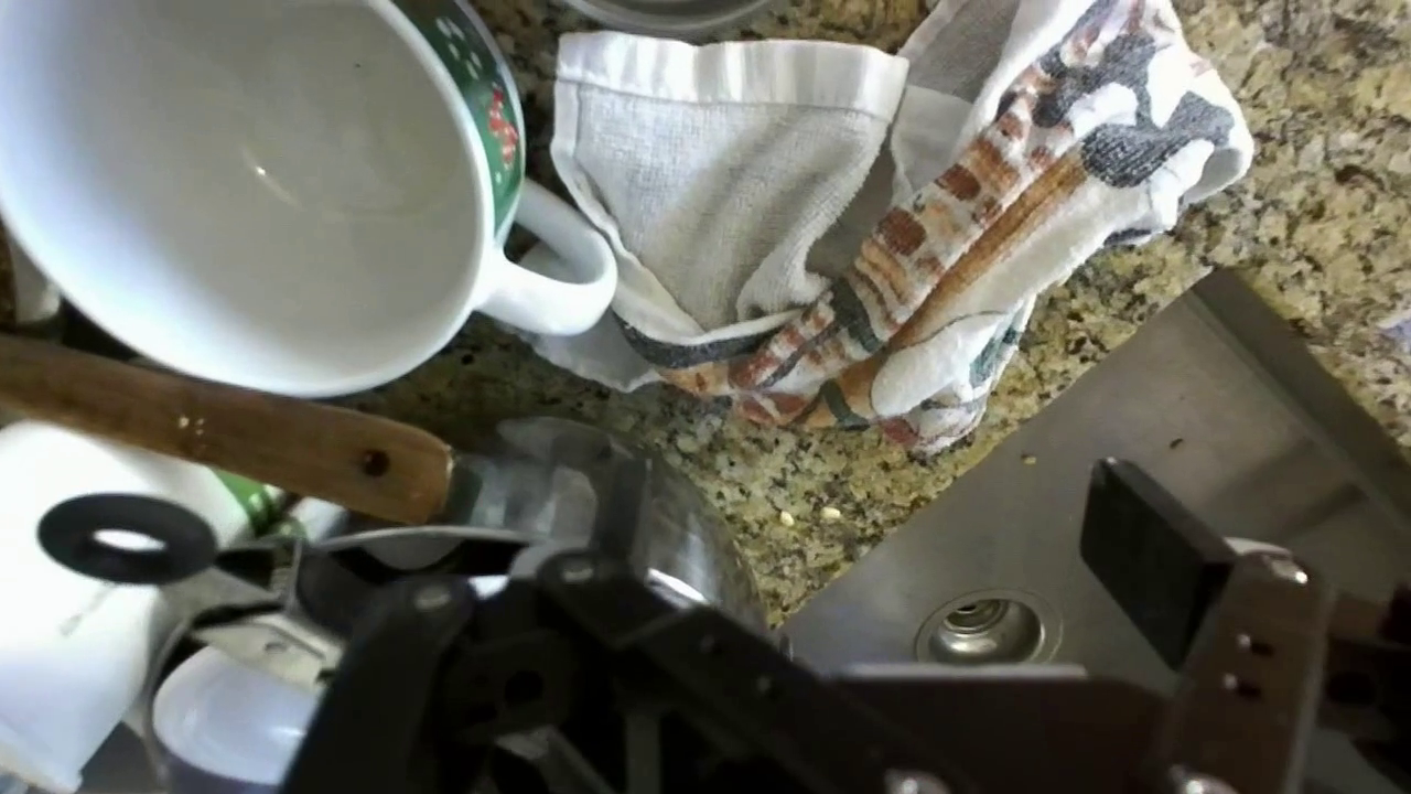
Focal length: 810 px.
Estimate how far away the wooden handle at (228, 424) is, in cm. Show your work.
True size ≈ 2.2 cm
Edges: (216, 469), (239, 387)
Size in pixels = √((239 - 216)² + (469 - 387)²) = 85 px
Distance = focal length · true size / size in pixels = 810 · 2.2 / 85 = 21.0 cm
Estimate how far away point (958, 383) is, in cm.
26.6
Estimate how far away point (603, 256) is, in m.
0.26
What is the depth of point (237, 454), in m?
0.21
